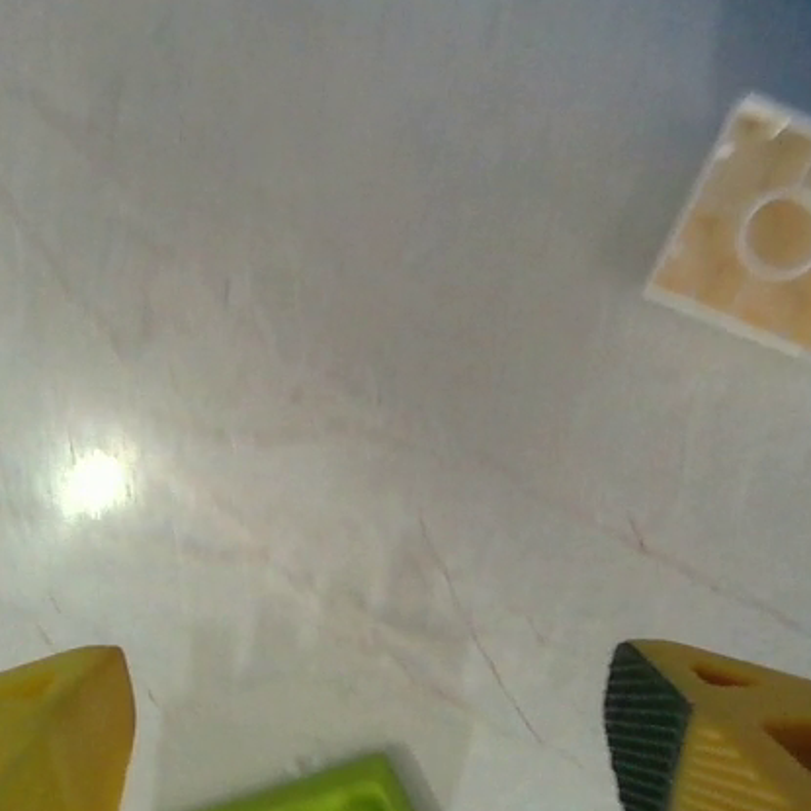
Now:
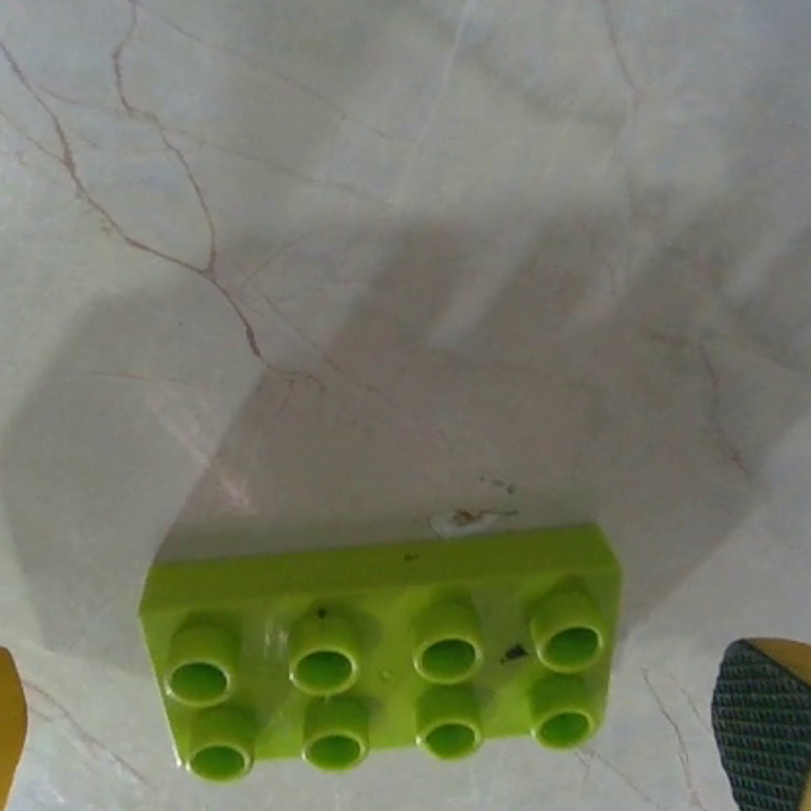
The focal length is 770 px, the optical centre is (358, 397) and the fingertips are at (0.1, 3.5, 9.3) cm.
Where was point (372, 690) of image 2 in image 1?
out of view
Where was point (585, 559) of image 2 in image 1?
[384, 771]
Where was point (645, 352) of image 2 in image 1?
[347, 649]
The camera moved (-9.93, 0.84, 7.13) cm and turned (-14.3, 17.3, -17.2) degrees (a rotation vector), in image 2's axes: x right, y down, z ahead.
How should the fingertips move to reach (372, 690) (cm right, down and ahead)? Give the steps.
In image 1: out of view, so can't triangulate
Depth by eye ≈ 10.5 cm
Right of the camera = (x - centre x) · depth / focal length = (372 - 358) · 10.5 / 770 = 0.2 cm
Down from the camera = (y - centre y) · depth / focal length = (690 - 397) · 10.5 / 770 = 4.0 cm
Offset = (right, down, depth) - fingertips = (0.2, 4.0, 10.5) - (0.1, 3.5, 9.3) = (0.1, 0.5, 1.2) cm
Would the fingertips close on that exact spot? maybe
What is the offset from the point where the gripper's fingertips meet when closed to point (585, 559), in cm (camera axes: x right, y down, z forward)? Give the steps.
In image 1: (384, 771)
Lens distortion: small
Corrected for the turn = (384, 771) rotated by (14.3, -17.3, 17.2) degrees = (74, 527)
Disparity in x = 74 - 585 = -511 px
Pixels from centre = 74 - 358 = -284 px
Depth = (focal length · move right - pixels from centre · move ahead) / disparity = (770 · (-9.93) - (-284) · 7.13) / (-511) = (-7646.1 - (-2024.92)) / (-511) = -5621.18 / (-511) = 11.0 cm
Right of the camera = (x - centre x) · depth / focal length = (585 - 358) · 11.0 / 770 = 3.2 cm
Down from the camera = (y - centre y) · depth / focal length = (559 - 397) · 11.0 / 770 = 2.3 cm
Offset = (right, down, depth) - fingertips = (3.2, 2.3, 11.0) - (0.1, 3.5, 9.3) = (3.1, -1.2, 1.7) cm
Would the fingertips close on that exact spot? no
